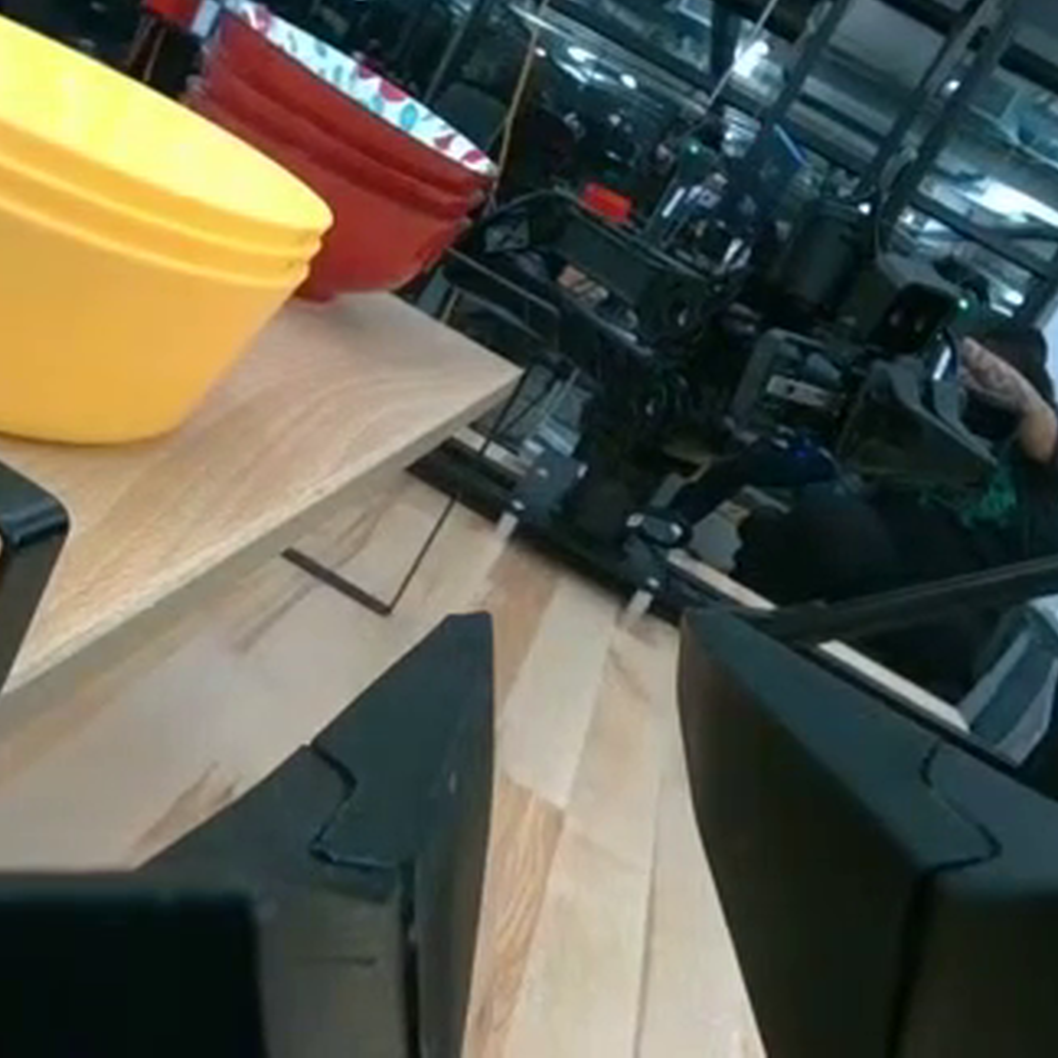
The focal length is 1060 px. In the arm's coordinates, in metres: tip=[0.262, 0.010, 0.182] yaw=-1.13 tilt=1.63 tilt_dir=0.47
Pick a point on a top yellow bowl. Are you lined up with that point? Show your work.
Top yellow bowl: pixel (53, 93)
Spot straight below the gripper: below the picture
Offset right in the picture ≈ -0.132 m
Offset up in the picture ≈ 0.160 m
Picture right, in the arm's axes = (cos(yaw), sin(yaw)) = (cos(-1.13), sin(-1.13)) = (0.427, -0.904)
Picture up, in the arm's axes = (-sin(yaw), cos(yaw)) = (0.904, 0.427)
Move = offset right × picture right + offset up × picture up = -0.132 × (0.427, -0.904) + 0.160 × (0.904, 0.427) = (0.088, 0.188) m
New position = tip + move = (0.262, 0.010) + (0.088, 0.188) = (0.350, 0.198) m
Length of the move = √(0.088² + 0.188²) = 0.208 m
Lined up (within 0.02 m)? 0.208 ≥ 0.02, so no
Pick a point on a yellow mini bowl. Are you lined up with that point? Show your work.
Yellow mini bowl: pixel (24, 324)
Spot straight below the gripper: below the picture
Offset right in the picture ≈ -0.093 m
Offset up in the picture ≈ 0.079 m
Picture right, in the arm's axes = (cos(yaw), sin(yaw)) = (cos(-1.13), sin(-1.13)) = (0.427, -0.904)
Picture up, in the arm's axes = (-sin(yaw), cos(yaw)) = (0.904, 0.427)
Move = offset right × picture right + offset up × picture up = -0.093 × (0.427, -0.904) + 0.079 × (0.904, 0.427) = (0.032, 0.118) m
New position = tip + move = (0.262, 0.010) + (0.032, 0.118) = (0.294, 0.128) m
Length of the move = √(0.032² + 0.118²) = 0.122 m
Lined up (within 0.02 m)? 0.122 ≥ 0.02, so no
